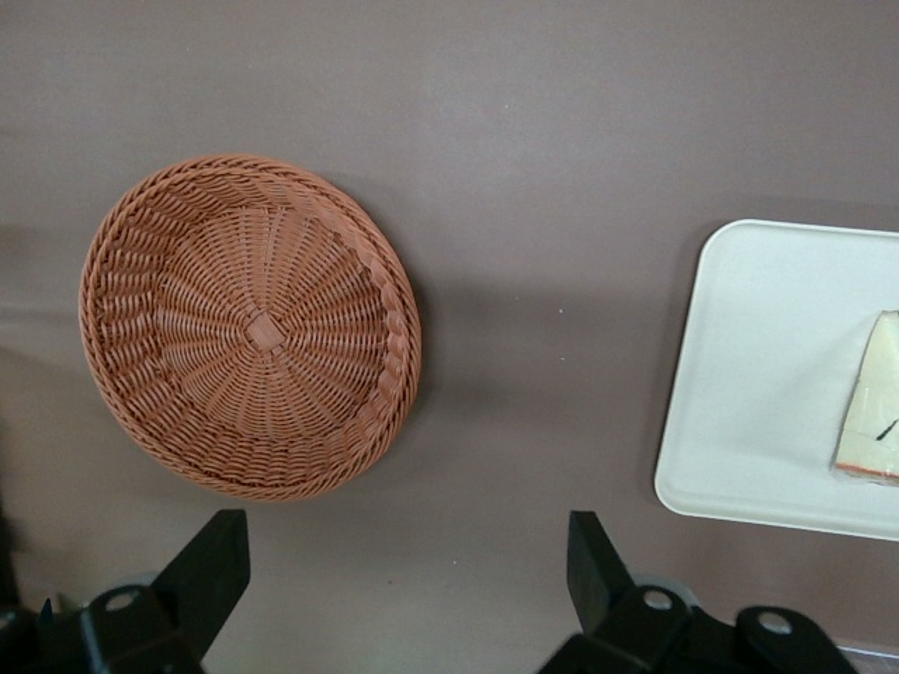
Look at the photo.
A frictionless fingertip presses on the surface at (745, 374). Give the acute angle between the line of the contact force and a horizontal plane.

About 90°

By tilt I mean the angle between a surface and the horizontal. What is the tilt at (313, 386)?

About 5°

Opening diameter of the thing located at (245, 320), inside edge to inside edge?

About 274 millimeters

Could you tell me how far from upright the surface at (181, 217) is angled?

About 41°

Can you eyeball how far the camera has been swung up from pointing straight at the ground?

About 16°

